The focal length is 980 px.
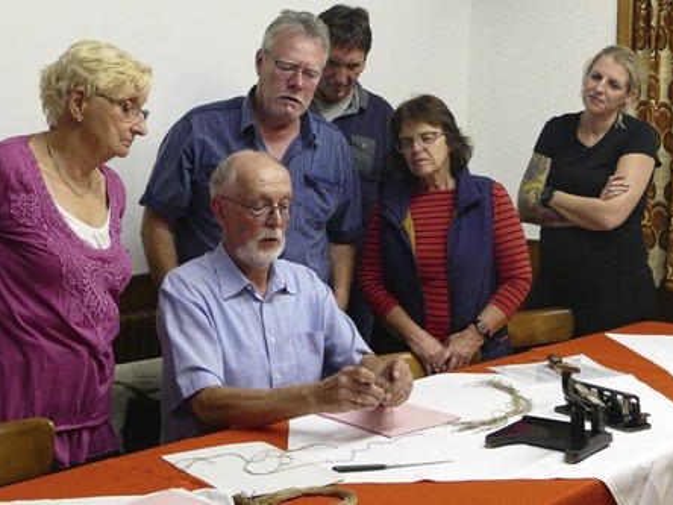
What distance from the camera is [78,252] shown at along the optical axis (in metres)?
2.13

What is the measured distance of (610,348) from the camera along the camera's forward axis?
112 inches

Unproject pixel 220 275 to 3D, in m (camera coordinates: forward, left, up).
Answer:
(2.26, 0.27, -0.05)

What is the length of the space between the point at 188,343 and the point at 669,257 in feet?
9.20

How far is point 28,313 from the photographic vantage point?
6.81ft

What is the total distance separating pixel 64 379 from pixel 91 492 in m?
0.59

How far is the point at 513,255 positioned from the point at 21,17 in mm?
1816

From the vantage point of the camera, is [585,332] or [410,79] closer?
[585,332]

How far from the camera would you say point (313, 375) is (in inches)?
93.2

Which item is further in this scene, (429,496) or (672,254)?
(672,254)

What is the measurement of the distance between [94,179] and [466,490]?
118 cm

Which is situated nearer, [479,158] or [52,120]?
[52,120]

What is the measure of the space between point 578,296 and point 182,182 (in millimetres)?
1485

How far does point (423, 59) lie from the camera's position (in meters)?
4.96

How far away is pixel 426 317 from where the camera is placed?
3.01m

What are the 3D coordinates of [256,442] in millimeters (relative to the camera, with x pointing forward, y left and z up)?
(1873, 153, -363)

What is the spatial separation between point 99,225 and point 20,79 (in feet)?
4.30

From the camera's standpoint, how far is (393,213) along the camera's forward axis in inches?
119

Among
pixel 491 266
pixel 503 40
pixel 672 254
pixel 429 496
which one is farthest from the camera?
pixel 503 40

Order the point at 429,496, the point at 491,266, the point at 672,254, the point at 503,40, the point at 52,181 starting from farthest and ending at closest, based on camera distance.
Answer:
the point at 503,40 > the point at 672,254 > the point at 491,266 > the point at 52,181 > the point at 429,496

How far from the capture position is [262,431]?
6.40ft

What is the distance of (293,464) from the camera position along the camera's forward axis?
1731mm

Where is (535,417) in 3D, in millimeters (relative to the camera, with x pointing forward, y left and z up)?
(1998, -405, -336)
